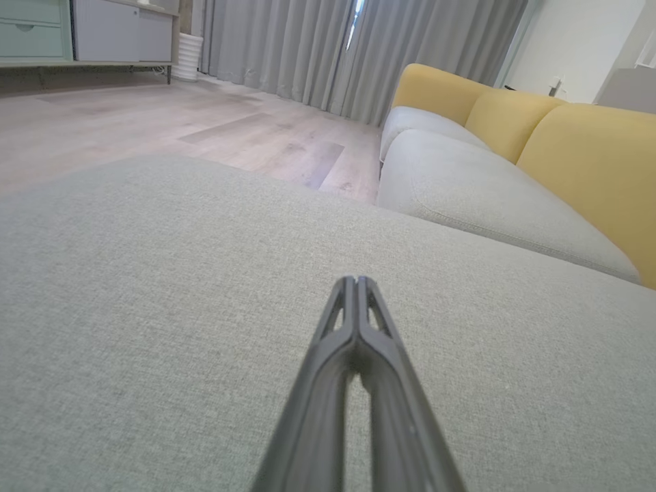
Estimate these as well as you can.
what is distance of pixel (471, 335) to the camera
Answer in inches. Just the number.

9.9

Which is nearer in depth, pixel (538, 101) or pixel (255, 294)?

pixel (255, 294)

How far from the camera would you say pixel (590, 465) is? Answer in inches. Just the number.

7.1

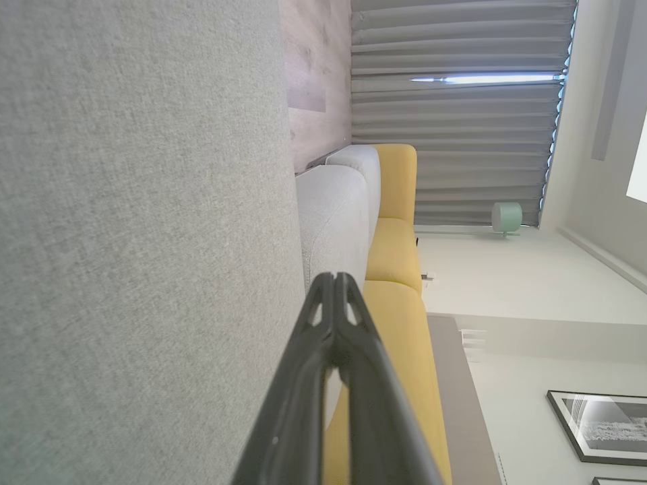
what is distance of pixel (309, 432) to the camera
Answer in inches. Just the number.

2.3

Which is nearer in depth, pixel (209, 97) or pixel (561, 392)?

pixel (209, 97)

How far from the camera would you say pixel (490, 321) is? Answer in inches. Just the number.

74.7

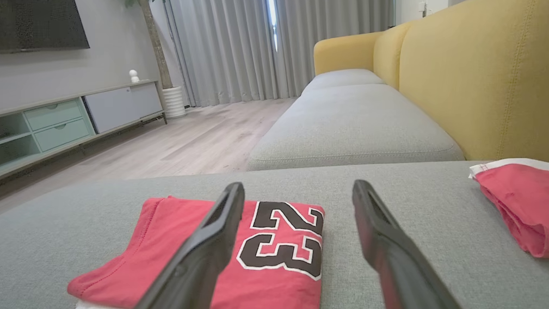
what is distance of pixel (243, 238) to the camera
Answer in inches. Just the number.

10.0

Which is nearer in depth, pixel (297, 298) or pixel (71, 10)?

pixel (297, 298)

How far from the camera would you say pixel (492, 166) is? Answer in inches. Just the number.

12.2

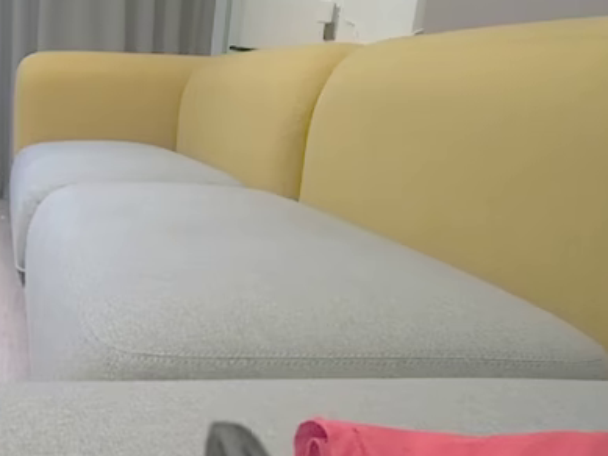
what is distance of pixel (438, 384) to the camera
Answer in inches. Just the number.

22.1

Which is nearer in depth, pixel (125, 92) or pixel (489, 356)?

pixel (489, 356)

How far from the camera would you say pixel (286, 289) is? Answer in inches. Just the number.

32.8

